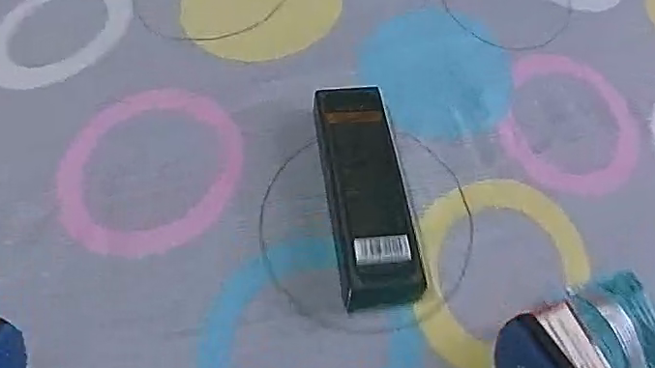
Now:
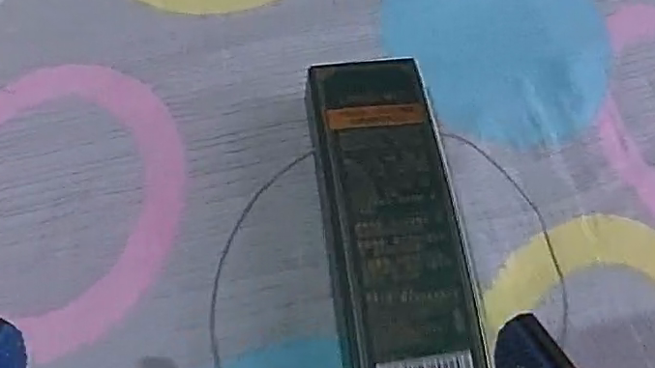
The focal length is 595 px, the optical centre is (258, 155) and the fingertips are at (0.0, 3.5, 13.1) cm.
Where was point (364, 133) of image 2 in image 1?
[348, 127]
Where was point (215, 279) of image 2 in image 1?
[262, 206]
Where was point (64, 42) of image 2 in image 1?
[159, 75]
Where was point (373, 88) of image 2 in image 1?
[353, 103]
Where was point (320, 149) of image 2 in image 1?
[322, 136]
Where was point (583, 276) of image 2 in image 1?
[485, 214]
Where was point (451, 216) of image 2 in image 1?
[398, 177]
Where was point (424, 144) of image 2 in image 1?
[382, 134]
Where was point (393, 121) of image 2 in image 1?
[364, 120]
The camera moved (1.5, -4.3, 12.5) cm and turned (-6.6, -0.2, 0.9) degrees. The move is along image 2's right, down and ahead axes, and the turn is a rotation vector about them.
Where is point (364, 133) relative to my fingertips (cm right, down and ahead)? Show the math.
In image 1: (348, 127)
Lens distortion: small
Without the rotation = (348, 127) rotated by (6.6, 0.2, -0.9) degrees = (350, 56)
Parallax in y = 56 - 133 = -77 px
Pixels from centre = 56 - 155 = -99 px
Depth = (focal length * move down - pixels from centre * move ahead) / parallax = (595 * (-4.3) - (-99) * 12.5) / (-77) = (-2558.5 - (-1237.5)) / (-77) = -1321 / (-77) = 17.2 cm
Right of the camera = (x - centre x) * depth / focal length = (364 - 258) * 17.2 / 595 = 3.1 cm
Down from the camera = (y - centre y) * depth / focal length = (133 - 155) * 17.2 / 595 = -0.6 cm
Offset = (right, down, depth) - fingertips = (3.1, -0.6, 17.2) - (0.0, 3.5, 13.1) = (3.1, -4.1, 4.1) cm
Between the fingers? no
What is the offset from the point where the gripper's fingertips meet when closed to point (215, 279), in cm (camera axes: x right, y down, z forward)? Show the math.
In image 1: (262, 206)
Lens distortion: small
Without the rotation = (262, 206) rotated by (6.6, 0.2, -0.9) degrees = (264, 137)
Parallax in y = 137 - 279 = -142 px
Pixels from centre = 137 - 155 = -18 px
Depth = (focal length * move down - pixels from centre * move ahead) / parallax = (595 * (-4.3) - (-18) * 12.5) / (-142) = (-2558.5 - (-225)) / (-142) = -2333.5 / (-142) = 16.4 cm
Right of the camera = (x - centre x) * depth / focal length = (215 - 258) * 16.4 / 595 = -1.2 cm
Down from the camera = (y - centre y) * depth / focal length = (279 - 155) * 16.4 / 595 = 3.4 cm
Offset = (right, down, depth) - fingertips = (-1.2, 3.4, 16.4) - (0.0, 3.5, 13.1) = (-1.2, -0.1, 3.3) cm
Between the fingers? no
